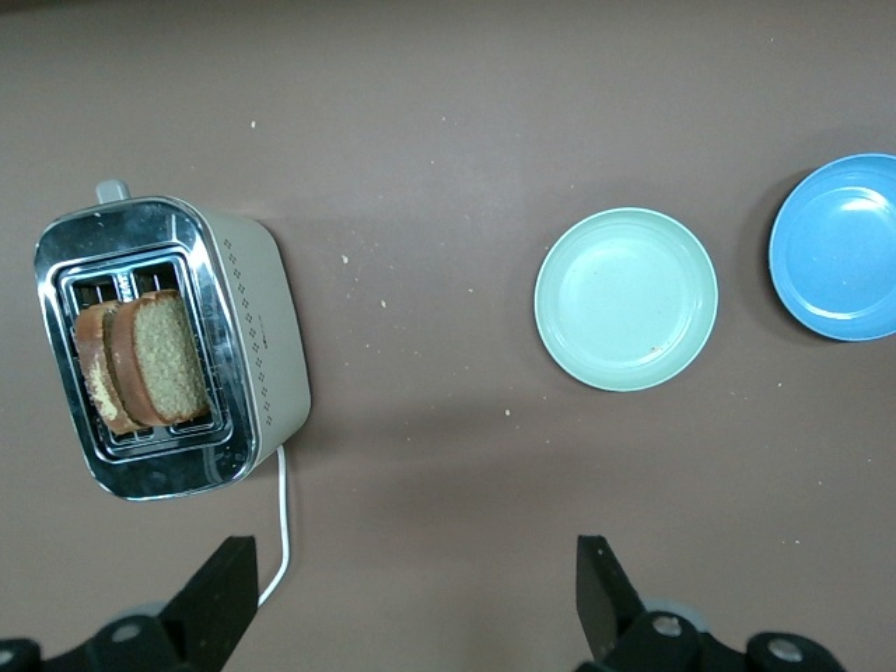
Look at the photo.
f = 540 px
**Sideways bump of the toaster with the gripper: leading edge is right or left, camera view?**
Left.

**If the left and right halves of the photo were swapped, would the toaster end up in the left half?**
No.

